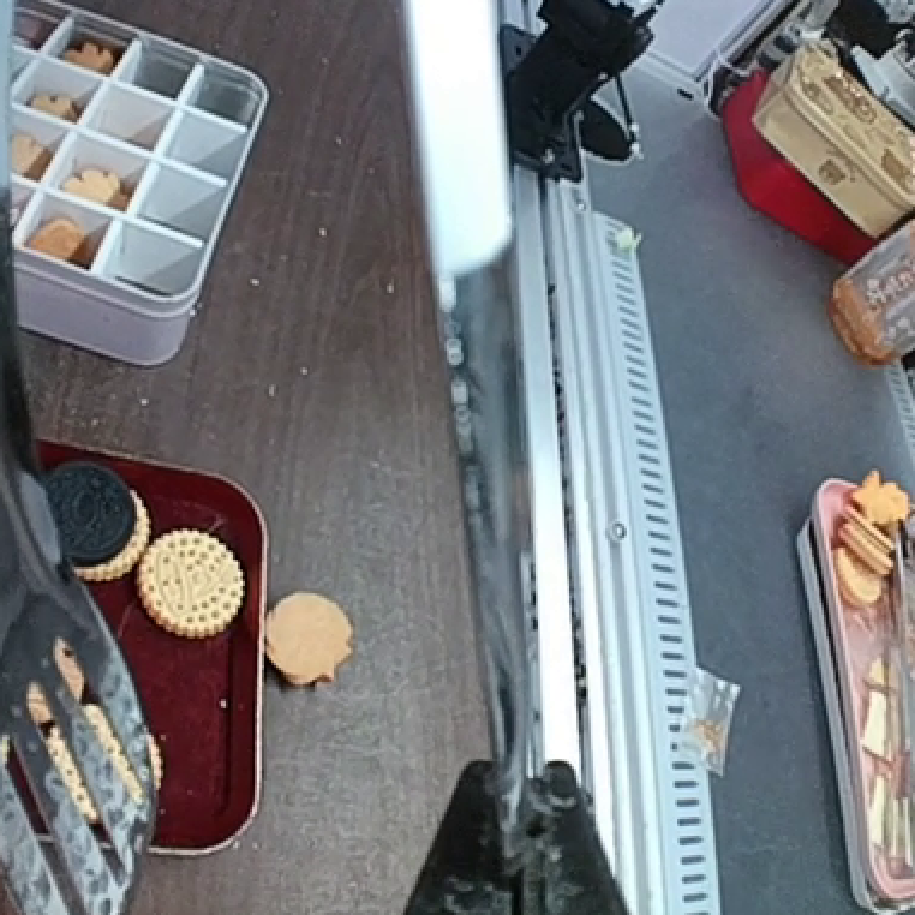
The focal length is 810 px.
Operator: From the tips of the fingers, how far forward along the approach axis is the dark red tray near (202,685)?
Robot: 17 cm
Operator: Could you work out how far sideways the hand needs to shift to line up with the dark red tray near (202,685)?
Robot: Left 13 cm
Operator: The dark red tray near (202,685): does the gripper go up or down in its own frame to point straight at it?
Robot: Down
